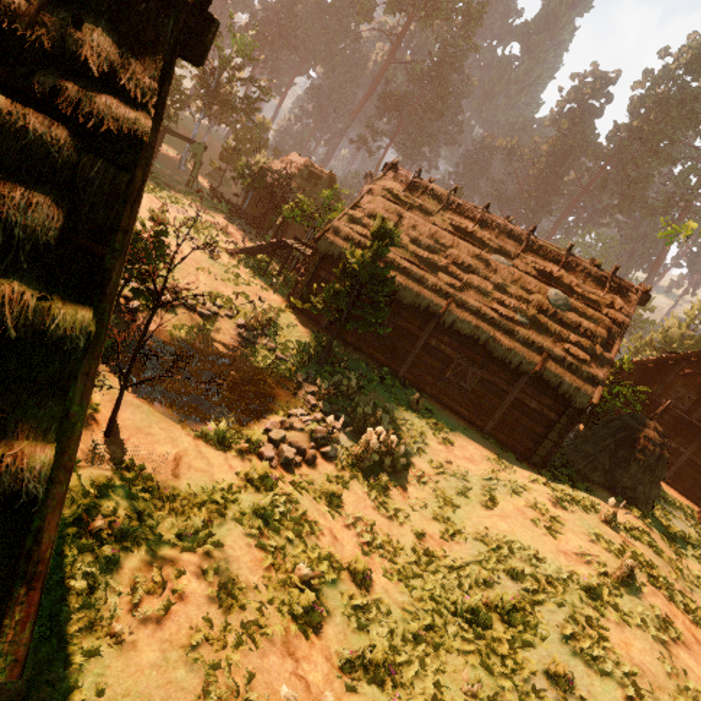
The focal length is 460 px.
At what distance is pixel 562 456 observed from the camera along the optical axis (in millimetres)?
20717

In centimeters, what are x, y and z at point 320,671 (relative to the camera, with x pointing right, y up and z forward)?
(-51, -485, 749)

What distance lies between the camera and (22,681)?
5512 millimetres

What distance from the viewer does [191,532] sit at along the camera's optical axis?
27.1ft

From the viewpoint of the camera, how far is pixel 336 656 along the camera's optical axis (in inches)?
315

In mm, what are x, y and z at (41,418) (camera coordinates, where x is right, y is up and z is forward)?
(-2267, -491, 3242)

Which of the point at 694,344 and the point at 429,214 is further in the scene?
the point at 694,344

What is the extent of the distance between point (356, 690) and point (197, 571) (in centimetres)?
303

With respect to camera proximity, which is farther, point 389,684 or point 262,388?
point 262,388

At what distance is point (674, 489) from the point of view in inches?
1099

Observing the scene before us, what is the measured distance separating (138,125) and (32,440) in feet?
9.55

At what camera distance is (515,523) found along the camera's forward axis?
13.3 meters

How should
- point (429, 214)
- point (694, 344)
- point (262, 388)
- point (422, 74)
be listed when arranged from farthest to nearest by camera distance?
point (422, 74)
point (694, 344)
point (429, 214)
point (262, 388)

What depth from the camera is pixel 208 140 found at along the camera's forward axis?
60052mm

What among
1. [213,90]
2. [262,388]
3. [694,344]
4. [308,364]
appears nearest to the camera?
[262,388]

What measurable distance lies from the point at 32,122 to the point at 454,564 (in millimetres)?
11436

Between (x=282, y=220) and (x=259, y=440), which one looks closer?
(x=259, y=440)

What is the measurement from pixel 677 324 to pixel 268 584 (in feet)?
176

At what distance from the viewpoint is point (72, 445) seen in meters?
3.35

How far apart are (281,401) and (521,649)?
9.32 m

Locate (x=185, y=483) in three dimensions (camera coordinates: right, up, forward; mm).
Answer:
(-3554, -2806, 9876)

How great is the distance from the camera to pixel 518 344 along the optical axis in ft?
60.3

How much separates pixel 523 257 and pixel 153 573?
18438 millimetres
